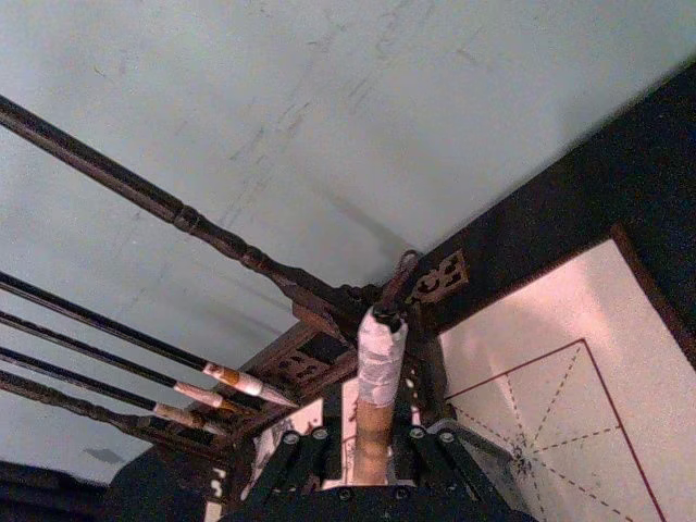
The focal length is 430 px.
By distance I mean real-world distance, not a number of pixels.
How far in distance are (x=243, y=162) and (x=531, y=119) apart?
219 mm

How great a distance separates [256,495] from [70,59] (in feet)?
0.994

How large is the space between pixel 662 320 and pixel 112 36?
0.356 metres

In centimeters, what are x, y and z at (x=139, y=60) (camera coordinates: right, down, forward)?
(-13.7, -13.4, 28.2)

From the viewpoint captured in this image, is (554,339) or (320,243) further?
(320,243)

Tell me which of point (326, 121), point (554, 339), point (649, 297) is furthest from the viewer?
point (326, 121)

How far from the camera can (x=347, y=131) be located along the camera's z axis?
1.042 feet

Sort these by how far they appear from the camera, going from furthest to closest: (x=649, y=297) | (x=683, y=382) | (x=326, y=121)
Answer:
1. (x=326, y=121)
2. (x=649, y=297)
3. (x=683, y=382)

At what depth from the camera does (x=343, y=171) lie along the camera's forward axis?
1.123 feet

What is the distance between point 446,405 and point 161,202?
8.42 inches

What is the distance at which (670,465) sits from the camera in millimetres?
183

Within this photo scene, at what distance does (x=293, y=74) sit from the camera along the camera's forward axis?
0.944 feet

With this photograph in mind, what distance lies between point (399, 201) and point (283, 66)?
0.142 meters

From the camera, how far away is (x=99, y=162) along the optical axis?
19.8 cm

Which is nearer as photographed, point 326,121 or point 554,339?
point 554,339

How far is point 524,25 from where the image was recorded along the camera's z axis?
26.4 centimetres

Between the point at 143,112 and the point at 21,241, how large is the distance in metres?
0.210

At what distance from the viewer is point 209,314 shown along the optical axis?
48.1cm

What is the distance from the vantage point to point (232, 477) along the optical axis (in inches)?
16.51

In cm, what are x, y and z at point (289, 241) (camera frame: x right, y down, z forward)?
(-5.2, -1.8, 39.9)

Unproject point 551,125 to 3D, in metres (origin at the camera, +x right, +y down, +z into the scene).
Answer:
(0.151, -0.100, 0.311)

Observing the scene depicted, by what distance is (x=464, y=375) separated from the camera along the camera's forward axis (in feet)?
0.959

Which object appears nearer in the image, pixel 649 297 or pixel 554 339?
pixel 649 297
